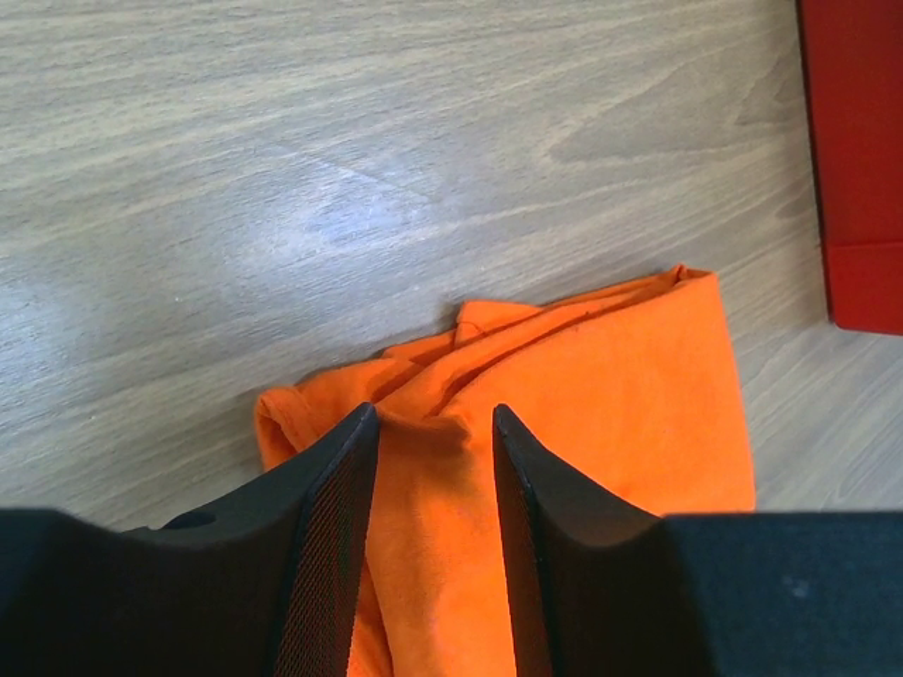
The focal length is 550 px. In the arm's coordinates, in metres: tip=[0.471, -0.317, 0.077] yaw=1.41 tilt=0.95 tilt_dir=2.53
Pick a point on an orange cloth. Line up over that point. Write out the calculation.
Orange cloth: pixel (618, 374)
Spot straight below the gripper: (386, 400)
Error right in the picture: about 0.101 m
Error up in the picture: about 0.003 m
Picture right, in the arm's axes = (cos(yaw), sin(yaw)) = (cos(1.41), sin(1.41)) = (0.160, 0.987)
Picture up, in the arm's axes = (-sin(yaw), cos(yaw)) = (-0.987, 0.160)
Move = error right * picture right + error up * picture up = 0.101 * (0.160, 0.987) + 0.003 * (-0.987, 0.160) = (0.013, 0.100) m
New position = tip + move = (0.471, -0.317) + (0.013, 0.100) = (0.484, -0.217) m
Distance to move = sqrt(0.013^2 + 0.100^2) = 0.101 m
Lined up before the move (within 0.02 m)? 0.101 >= 0.02, so no
